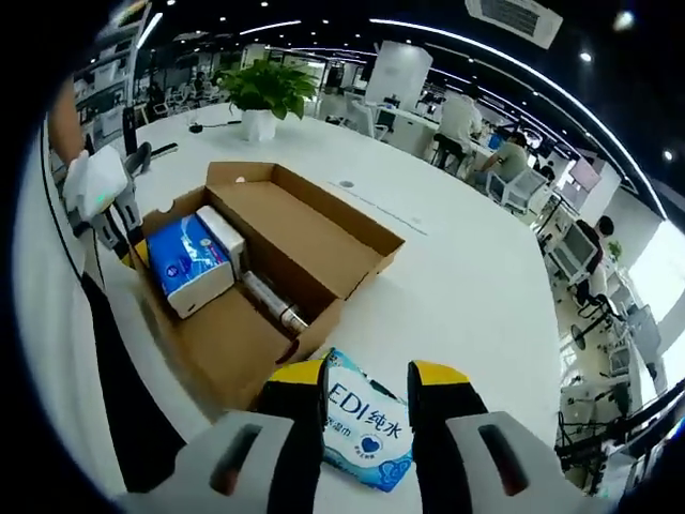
[request] what depth is point (273, 145) at
Options: 68.8 cm | 15.2 cm | 32.4 cm
[reply] 68.8 cm
[request] Tell me how far into the scene point (362, 247) sits, measured from the camera.
Options: 7.1 cm | 12.0 cm | 20.3 cm | 34.3 cm
[reply] 34.3 cm
[request] depth of point (193, 381)
Options: 18.0 cm | 11.7 cm
[reply] 18.0 cm
[request] Need the closer of point (273, 103) and point (347, 280) to the camera.
Options: point (273, 103) | point (347, 280)
[reply] point (347, 280)
[request] How far is point (269, 230) from me, looking through this camera?
Options: 15.3 cm | 26.2 cm
[reply] 26.2 cm
